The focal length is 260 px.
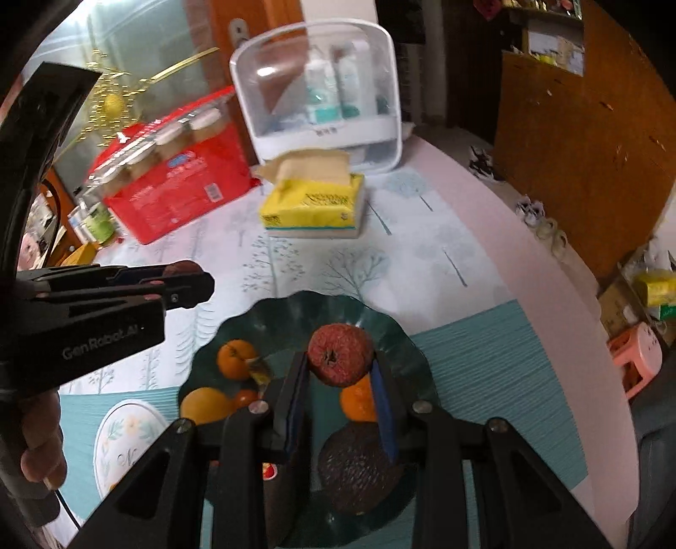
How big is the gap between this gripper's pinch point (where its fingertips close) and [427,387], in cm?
10.2

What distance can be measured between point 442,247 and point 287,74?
392 mm

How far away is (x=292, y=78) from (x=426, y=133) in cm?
252.0

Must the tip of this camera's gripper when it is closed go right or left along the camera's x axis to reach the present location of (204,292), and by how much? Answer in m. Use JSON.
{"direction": "left", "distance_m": 0.082}

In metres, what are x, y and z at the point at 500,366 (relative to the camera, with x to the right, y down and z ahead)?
(0.156, 0.074, 0.208)

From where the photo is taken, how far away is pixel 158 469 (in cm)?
4.6

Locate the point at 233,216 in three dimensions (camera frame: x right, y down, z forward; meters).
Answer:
(-0.190, -0.132, 0.421)

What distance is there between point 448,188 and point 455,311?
241 millimetres

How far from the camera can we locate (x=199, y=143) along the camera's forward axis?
0.333m

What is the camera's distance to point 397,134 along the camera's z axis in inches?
14.51

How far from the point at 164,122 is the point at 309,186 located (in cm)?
29.4

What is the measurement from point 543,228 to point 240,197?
1.660 meters

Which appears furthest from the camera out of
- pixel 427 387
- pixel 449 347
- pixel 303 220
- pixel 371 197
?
pixel 371 197

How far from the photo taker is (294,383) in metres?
0.092

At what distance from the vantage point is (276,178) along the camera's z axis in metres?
0.317

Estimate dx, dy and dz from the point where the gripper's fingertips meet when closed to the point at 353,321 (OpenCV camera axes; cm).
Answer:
(1.2, -0.7, 11.3)

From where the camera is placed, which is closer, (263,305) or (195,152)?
(263,305)

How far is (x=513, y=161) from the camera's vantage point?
1.398 meters

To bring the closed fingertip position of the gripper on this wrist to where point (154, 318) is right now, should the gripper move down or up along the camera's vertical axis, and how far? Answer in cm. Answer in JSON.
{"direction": "up", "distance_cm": 2.6}

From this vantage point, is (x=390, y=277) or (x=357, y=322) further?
(x=390, y=277)

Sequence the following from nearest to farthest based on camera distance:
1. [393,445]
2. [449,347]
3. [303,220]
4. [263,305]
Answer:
1. [393,445]
2. [449,347]
3. [263,305]
4. [303,220]

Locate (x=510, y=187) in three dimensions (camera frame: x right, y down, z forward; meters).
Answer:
(1.295, -0.777, 1.534)

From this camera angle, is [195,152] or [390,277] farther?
[195,152]

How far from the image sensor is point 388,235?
0.332 m

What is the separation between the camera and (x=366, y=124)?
1.124 feet

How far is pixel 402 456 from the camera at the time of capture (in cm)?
6.4
